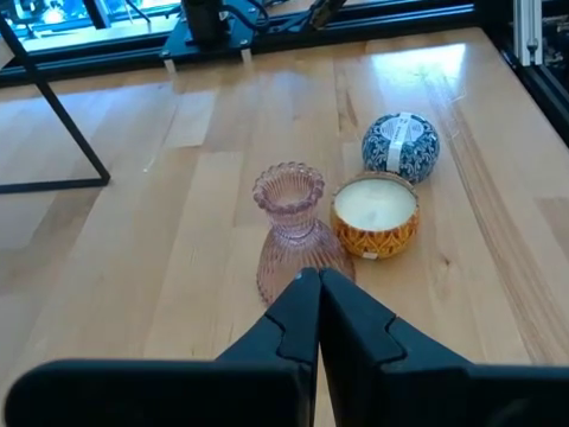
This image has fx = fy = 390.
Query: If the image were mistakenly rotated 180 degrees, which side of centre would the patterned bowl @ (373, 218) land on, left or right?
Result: left
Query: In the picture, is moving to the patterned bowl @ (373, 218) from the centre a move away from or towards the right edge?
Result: towards
